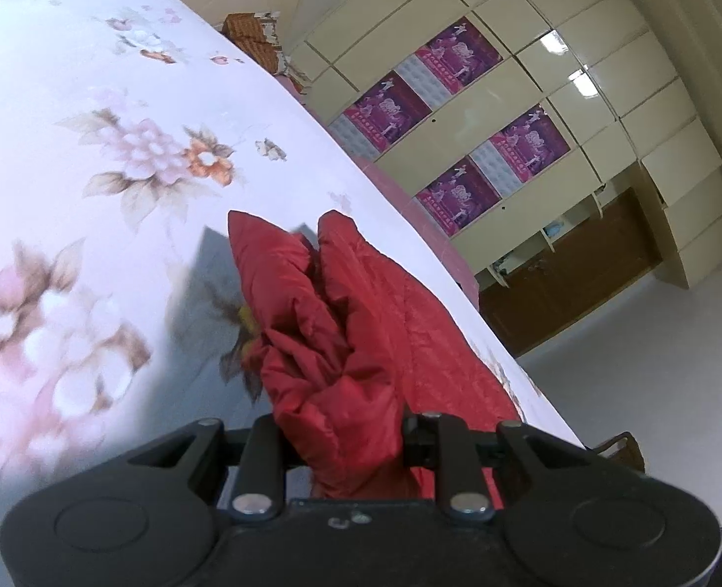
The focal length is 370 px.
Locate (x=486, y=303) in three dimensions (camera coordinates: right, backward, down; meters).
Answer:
(1.103, -3.153, 0.082)

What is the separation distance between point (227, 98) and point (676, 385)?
2.90 metres

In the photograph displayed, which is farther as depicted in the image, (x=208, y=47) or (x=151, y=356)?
(x=208, y=47)

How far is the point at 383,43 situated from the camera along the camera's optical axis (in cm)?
201.3

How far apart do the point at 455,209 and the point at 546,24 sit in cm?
151.1

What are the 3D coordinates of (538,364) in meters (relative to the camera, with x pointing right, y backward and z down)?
(1.683, -3.201, 0.654)

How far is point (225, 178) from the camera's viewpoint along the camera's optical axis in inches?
12.42

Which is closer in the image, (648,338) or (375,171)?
(375,171)

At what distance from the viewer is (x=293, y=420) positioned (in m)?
0.09

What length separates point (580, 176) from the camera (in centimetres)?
214.7

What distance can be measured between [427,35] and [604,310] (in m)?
2.78

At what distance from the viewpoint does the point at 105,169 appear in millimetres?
203

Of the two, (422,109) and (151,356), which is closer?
(151,356)

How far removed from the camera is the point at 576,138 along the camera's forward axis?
2038 mm

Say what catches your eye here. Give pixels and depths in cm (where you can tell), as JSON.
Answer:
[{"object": "quilted red padded garment", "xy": [350, 321]}, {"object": "floral-sheeted bed", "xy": [74, 122], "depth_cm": 19.3}, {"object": "pale lilac-white bedsheet", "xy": [98, 74], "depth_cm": 23.6}]

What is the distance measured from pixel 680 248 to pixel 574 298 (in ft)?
3.71

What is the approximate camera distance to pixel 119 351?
15.5 centimetres

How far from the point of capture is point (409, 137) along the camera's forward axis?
2291 millimetres
